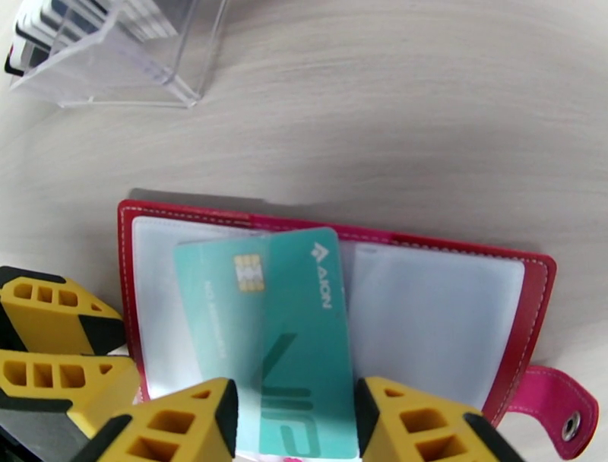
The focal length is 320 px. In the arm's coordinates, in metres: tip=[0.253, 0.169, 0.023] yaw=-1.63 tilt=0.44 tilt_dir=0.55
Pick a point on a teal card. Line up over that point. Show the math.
Teal card: pixel (304, 327)
Going straight down, the gripper lands at: (308, 394)
Offset right in the image ≈ -0.001 m
Offset up in the image ≈ 0.024 m
Image right, in the arm's axes = (cos(yaw), sin(yaw)) = (cos(-1.63), sin(-1.63)) = (-0.059, -0.998)
Image up, in the arm's axes = (-sin(yaw), cos(yaw)) = (0.998, -0.059)
Move = offset right × image right + offset up × image up = -0.001 × (-0.059, -0.998) + 0.024 × (0.998, -0.059) = (0.024, 0.000) m
New position = tip + move = (0.253, 0.169) + (0.024, 0.000) = (0.277, 0.169) m
Distance to move = √(0.024² + 0.000²) = 0.024 m
Lined up before moving (within 0.02 m)? 0.024 ≥ 0.02, so no
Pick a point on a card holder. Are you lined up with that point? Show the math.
Card holder: pixel (536, 305)
Going straight down, the gripper lands at: (308, 394)
Offset right in the image ≈ 0.074 m
Offset up in the image ≈ 0.026 m
Image right, in the arm's axes = (cos(yaw), sin(yaw)) = (cos(-1.63), sin(-1.63)) = (-0.059, -0.998)
Image up, in the arm's axes = (-sin(yaw), cos(yaw)) = (0.998, -0.059)
Move = offset right × image right + offset up × image up = 0.074 × (-0.059, -0.998) + 0.026 × (0.998, -0.059) = (0.022, -0.075) m
New position = tip + move = (0.253, 0.169) + (0.022, -0.075) = (0.275, 0.094) m
Distance to move = √(0.022² + (-0.075)²) = 0.078 m
Lined up (within 0.02 m)? 0.078 ≥ 0.02, so no
